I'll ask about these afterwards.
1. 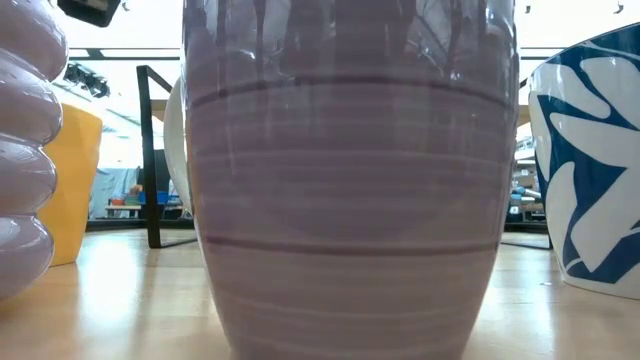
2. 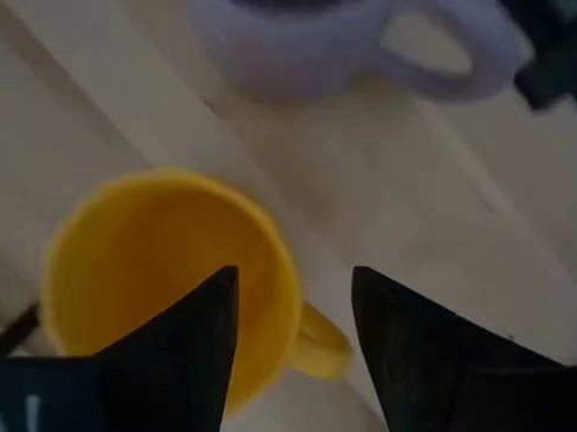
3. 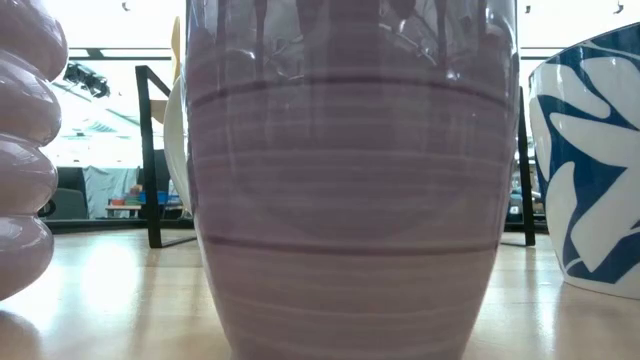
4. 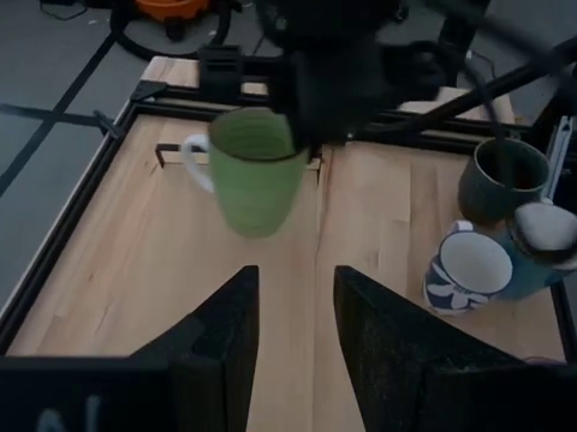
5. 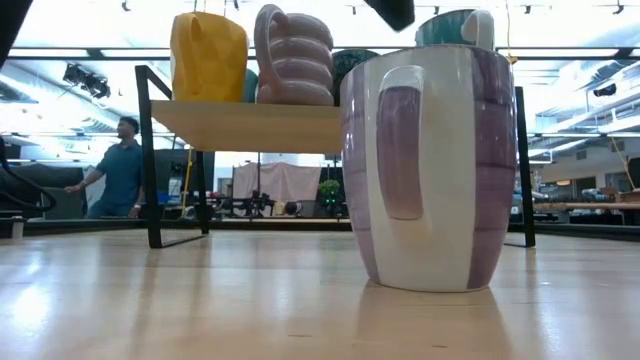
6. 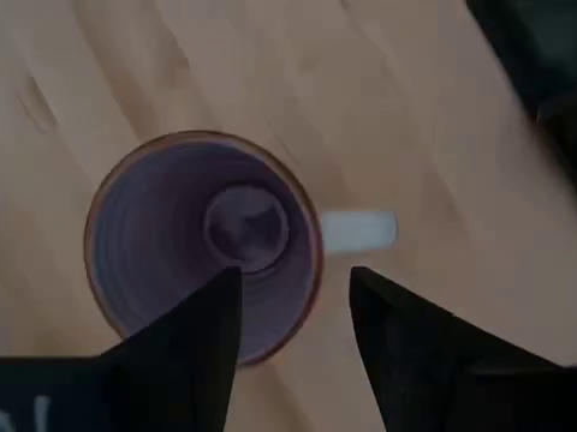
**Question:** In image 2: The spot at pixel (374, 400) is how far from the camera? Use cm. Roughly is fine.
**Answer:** ~24 centimeters

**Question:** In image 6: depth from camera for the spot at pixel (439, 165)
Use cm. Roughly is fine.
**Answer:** ~22 centimeters

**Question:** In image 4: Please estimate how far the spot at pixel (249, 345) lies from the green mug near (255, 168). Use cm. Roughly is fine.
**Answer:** ~23 centimeters

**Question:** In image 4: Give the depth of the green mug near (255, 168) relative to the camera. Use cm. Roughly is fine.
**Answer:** ~30 centimeters

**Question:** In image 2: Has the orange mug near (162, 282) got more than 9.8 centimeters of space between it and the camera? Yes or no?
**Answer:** Yes

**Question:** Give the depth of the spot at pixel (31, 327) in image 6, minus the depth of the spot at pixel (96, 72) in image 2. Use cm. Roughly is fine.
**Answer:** 4 centimeters

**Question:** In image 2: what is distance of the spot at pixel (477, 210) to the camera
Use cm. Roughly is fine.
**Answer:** ~23 centimeters

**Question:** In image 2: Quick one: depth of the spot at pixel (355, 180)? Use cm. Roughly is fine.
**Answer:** ~22 centimeters

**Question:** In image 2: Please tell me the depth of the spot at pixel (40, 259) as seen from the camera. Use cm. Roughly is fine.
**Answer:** ~22 centimeters

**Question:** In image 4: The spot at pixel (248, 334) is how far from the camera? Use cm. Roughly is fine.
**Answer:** ~8 centimeters

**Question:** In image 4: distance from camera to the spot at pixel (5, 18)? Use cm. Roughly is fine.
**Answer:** ~249 centimeters

